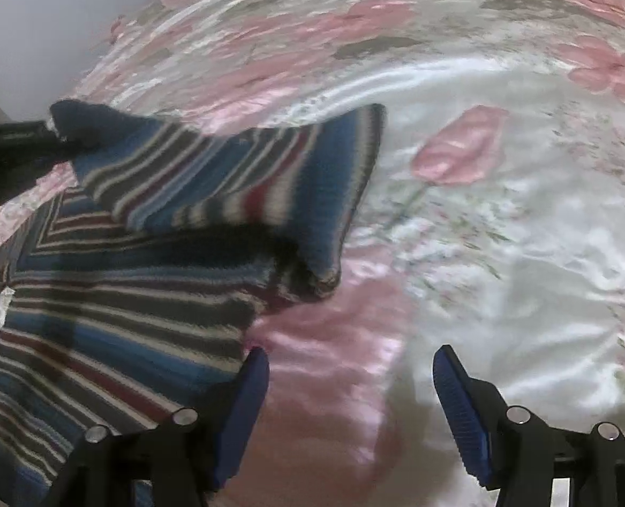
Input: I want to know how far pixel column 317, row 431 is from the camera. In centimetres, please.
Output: Close to 15.9 cm.
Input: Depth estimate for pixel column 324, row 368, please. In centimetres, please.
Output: Estimated at 17.6 cm.
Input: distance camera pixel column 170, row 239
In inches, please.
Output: The depth is 11.7 in.
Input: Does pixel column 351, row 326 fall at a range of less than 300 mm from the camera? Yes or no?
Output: Yes.
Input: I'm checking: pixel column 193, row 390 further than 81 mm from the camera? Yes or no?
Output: Yes.
